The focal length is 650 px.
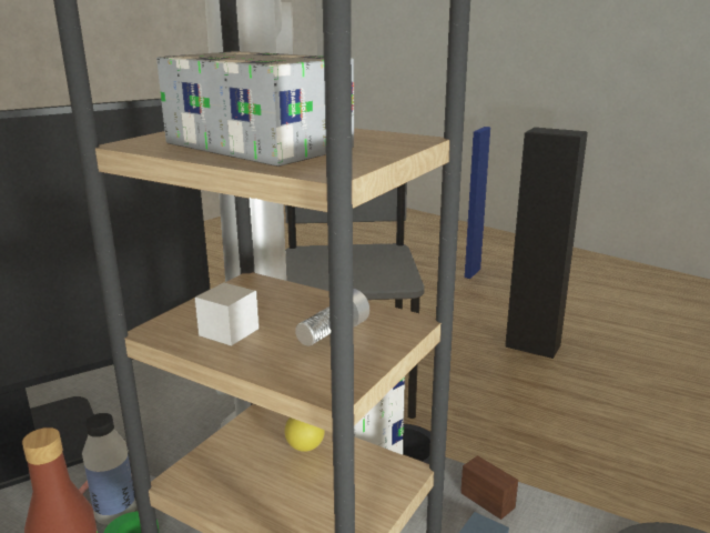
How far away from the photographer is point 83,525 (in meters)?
0.604

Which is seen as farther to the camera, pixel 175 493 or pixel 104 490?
pixel 104 490

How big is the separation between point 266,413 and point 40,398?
540 millimetres

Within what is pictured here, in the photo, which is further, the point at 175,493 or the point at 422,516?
the point at 422,516

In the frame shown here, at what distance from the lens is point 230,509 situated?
575 mm

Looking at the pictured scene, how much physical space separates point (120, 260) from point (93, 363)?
6.31 inches

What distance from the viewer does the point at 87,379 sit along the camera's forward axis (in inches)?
43.52

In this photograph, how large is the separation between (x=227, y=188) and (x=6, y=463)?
0.687m

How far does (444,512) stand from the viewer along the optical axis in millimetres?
811

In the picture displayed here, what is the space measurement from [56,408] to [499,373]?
5.573 feet

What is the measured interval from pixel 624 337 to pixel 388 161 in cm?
246.8

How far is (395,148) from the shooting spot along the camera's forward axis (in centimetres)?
47.3

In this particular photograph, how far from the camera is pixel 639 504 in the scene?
5.751 feet

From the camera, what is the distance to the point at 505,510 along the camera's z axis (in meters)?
0.799

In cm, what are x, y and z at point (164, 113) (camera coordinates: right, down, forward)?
(-14.1, -11.3, 48.4)

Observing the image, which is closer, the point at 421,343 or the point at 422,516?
the point at 421,343

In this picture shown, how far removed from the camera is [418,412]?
2155 mm

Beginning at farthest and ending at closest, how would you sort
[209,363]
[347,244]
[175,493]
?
[175,493] > [209,363] > [347,244]

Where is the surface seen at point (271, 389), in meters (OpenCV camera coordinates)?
(-0.060, 0.088, 0.466)

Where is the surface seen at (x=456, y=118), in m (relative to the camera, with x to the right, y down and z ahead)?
(0.077, -0.112, 0.494)

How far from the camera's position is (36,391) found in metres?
1.071

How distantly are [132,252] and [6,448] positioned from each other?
1.072ft

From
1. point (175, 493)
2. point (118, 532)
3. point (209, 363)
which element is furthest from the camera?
point (118, 532)
